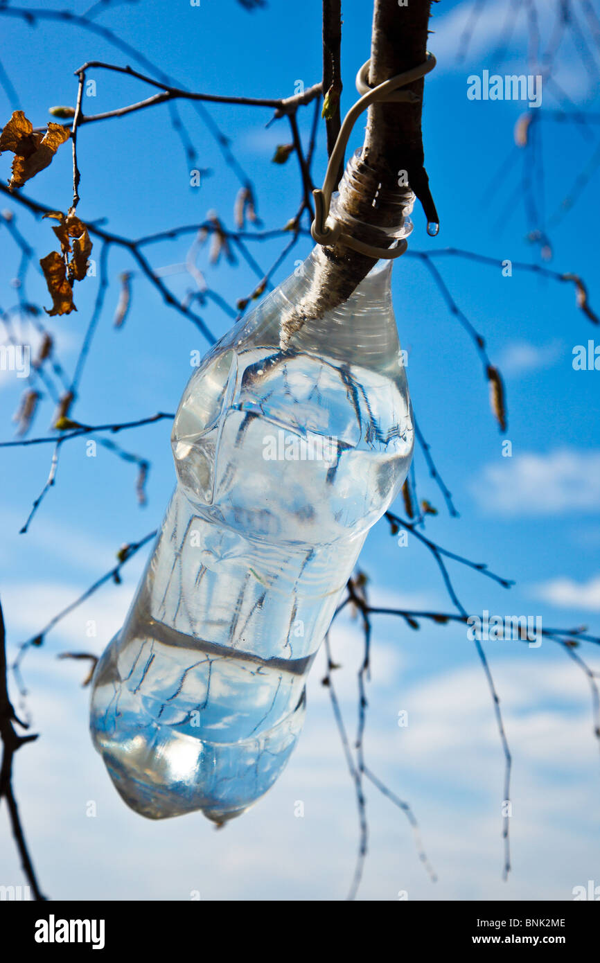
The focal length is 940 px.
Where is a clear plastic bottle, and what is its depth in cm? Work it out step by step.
Pixel: (254, 546)
Edges: (153, 816), (399, 195)
Size in pixels = sqrt((399 - 153)^2 + (816 - 195)^2) = 668 px
Physical size ≈ 25.6 cm
Depth = focal length * physical size / size in pixels = 940 * 25.6 / 668 = 36.0 cm
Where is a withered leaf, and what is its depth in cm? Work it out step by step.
Pixel: (78, 242)
Edges: (61, 211), (82, 280)
Size in pixels = sqrt((82 - 61)^2 + (280 - 211)^2) = 72 px
Physical size ≈ 2.5 cm
Depth = focal length * physical size / size in pixels = 940 * 2.5 / 72 = 32.6 cm
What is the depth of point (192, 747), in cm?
35.4
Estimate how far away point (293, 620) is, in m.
0.367
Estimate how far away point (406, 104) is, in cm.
26.0
